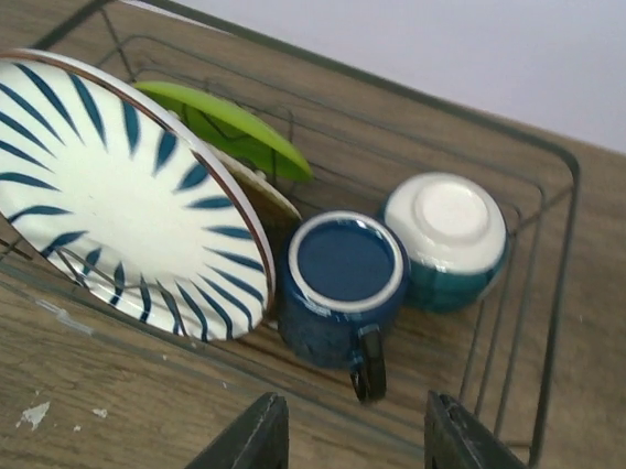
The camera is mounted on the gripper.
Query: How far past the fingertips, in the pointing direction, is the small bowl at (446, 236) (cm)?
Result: 22.1 cm
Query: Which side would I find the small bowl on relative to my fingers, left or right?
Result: right
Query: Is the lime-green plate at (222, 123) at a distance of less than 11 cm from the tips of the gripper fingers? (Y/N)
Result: N
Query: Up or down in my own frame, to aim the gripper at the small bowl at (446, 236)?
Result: down
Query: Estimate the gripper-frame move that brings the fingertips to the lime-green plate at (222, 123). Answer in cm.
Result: left by 9.7 cm; up by 3.3 cm; forward by 24.7 cm
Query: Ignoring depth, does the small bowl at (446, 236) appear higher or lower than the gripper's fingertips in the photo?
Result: higher
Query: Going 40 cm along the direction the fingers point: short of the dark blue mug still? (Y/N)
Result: N
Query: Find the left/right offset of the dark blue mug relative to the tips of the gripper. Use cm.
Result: left by 1.2 cm
